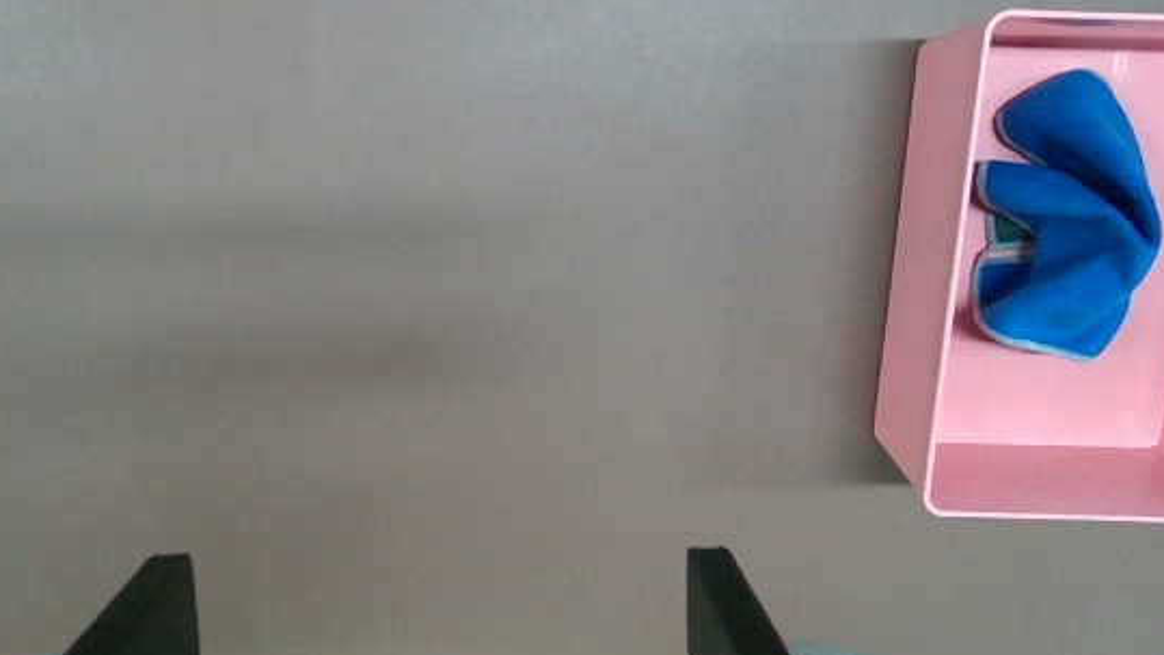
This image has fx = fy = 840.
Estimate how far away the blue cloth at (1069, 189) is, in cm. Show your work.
Real size ~ 19.4 cm
Endpoints: (1063, 355), (1074, 70)
Apparent size = sqrt((1074 - 1063)**2 + (355 - 70)**2) = 285 px
Distance from the camera = focal length * real size / apparent size = 840 * 19.4 / 285 = 57.2 cm
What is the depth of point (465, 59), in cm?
58.9
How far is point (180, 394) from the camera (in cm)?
64.2
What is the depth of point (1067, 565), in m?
0.66
